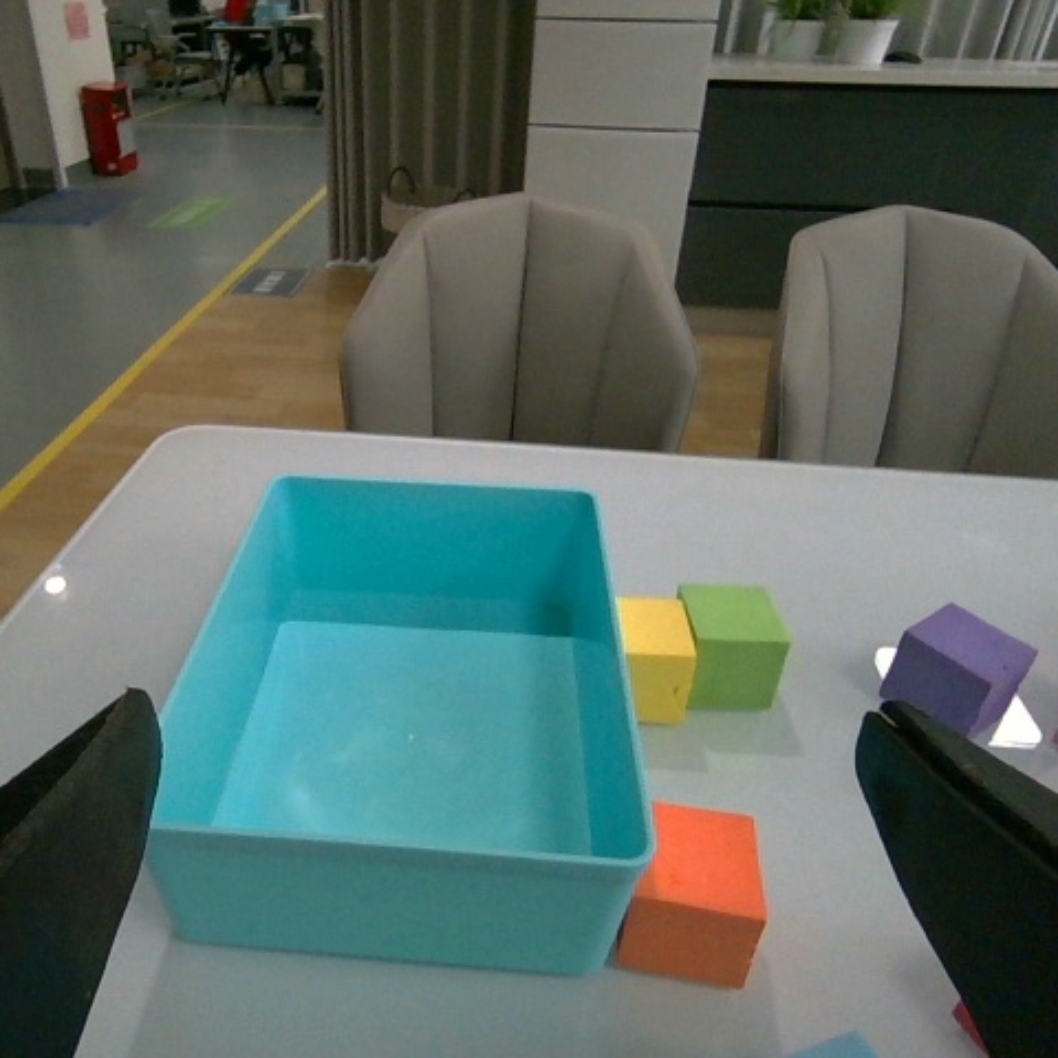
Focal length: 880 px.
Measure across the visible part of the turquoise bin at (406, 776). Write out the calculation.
Real size ≈ 23.8 cm
Opposite edges: (167, 698), (635, 738)
Size in pixels = √((635 − 167)² + (738 − 698)²) = 470 px
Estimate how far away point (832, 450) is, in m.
1.017
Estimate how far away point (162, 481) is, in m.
0.885
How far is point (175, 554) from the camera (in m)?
0.763
